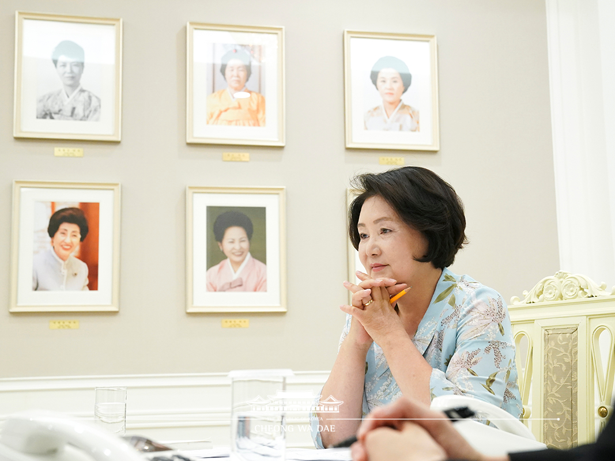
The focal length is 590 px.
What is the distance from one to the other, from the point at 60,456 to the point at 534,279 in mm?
3670

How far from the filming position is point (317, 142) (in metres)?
3.79

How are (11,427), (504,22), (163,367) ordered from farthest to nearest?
(504,22)
(163,367)
(11,427)

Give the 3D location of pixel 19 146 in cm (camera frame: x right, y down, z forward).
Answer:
(-172, -50, 346)

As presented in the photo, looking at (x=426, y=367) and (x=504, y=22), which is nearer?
(x=426, y=367)

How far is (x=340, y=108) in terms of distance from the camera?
3839mm

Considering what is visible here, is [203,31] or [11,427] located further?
[203,31]

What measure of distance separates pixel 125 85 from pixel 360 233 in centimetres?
226

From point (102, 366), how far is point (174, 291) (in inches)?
23.3

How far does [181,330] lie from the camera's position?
350 centimetres

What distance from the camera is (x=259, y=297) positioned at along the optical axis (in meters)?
3.58

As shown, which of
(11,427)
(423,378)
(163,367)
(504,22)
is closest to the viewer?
(11,427)

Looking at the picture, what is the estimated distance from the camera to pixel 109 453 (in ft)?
1.99

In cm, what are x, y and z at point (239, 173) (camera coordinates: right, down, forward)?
(-43, -36, 368)

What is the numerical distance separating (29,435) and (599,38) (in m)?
4.25

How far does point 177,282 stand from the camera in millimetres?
3530

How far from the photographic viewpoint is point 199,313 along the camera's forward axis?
11.5ft

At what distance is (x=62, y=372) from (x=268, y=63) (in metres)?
2.26

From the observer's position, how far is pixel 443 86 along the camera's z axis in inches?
156

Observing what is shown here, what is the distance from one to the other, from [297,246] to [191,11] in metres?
1.64

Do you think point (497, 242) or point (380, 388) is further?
point (497, 242)

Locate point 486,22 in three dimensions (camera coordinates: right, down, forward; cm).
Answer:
(124, -144, 408)

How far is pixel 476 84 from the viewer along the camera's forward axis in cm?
402
